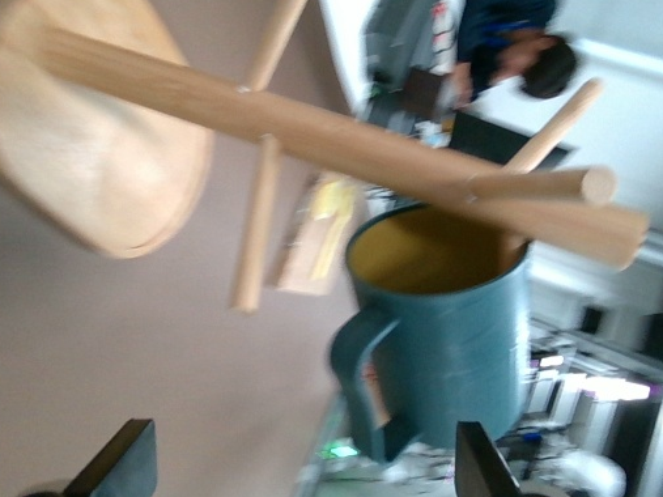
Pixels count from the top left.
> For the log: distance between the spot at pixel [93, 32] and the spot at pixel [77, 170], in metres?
0.078 metres
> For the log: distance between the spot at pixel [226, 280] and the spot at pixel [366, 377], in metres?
0.374 metres
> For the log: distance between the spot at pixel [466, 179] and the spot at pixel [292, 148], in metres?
0.076 metres
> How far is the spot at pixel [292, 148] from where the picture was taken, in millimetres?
222 millimetres
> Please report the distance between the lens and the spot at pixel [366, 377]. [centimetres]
23.9 centimetres
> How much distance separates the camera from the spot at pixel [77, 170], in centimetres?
29.6 centimetres
